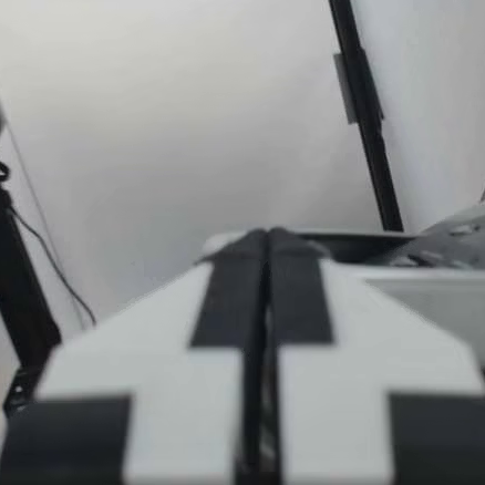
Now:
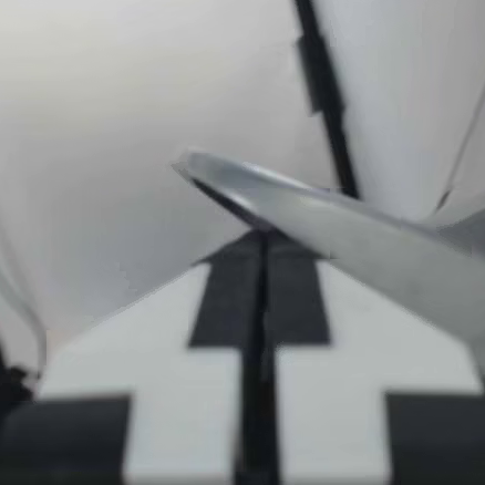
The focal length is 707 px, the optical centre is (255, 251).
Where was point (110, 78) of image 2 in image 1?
[157, 85]
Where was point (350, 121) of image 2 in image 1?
[388, 131]
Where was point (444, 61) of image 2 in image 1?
[482, 74]
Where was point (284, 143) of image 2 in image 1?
[321, 151]
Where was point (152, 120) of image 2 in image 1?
[196, 126]
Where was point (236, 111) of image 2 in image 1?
[277, 119]
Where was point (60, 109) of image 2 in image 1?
[109, 113]
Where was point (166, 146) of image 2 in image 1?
[208, 151]
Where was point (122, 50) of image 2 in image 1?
[170, 59]
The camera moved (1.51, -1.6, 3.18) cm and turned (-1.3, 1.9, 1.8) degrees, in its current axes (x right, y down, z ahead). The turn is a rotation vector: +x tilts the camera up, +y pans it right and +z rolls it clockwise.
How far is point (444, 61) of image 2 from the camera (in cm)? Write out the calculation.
In image 1: (482, 74)
Lens distortion: small
Without the rotation = (482, 74) rotated by (1.3, -1.9, -1.8) degrees = (452, 52)
Parallax in y = 52 − 61 = -9 px, too small to triangulate
Estimated depth ≈ 56.9 cm
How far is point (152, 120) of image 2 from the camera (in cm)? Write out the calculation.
In image 1: (196, 126)
Lens distortion: small
Without the rotation = (196, 126) rotated by (1.3, -1.9, -1.8) degrees = (168, 111)
Parallax in x = 168 − 152 = 16 px
Pixels from centre = 168 − 255 = -87 px
Depth = (focal length × move right − pixels from centre × move ahead) / parallax = (707 × 1.51 − (-87) × 3.18) / 16 = (1067.57 − (-276.66)) / 16 = 1344.23 / 16 = 84.0 cm
